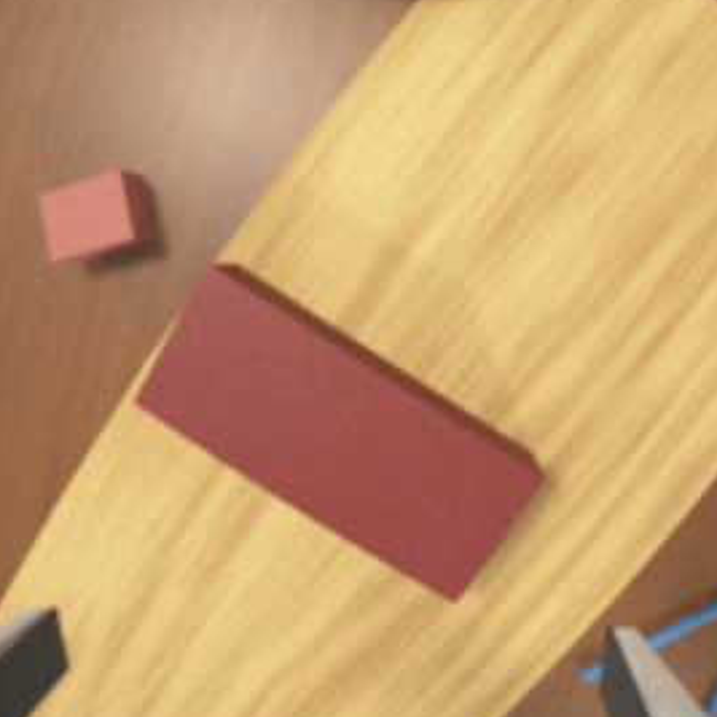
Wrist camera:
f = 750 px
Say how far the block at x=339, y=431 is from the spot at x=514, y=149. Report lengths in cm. I get 11.8 cm.
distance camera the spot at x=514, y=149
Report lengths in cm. 26.0 cm from the camera.
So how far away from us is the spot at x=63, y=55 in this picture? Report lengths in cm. Roughly 27.1 cm.
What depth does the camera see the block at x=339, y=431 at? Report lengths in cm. Approximately 24.3 cm.
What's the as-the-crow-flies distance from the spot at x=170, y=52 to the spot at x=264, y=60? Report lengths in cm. Somewhere around 3.8 cm.
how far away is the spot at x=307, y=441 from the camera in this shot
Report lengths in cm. Maybe 24.5 cm.
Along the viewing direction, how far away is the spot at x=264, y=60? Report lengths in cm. About 26.5 cm.
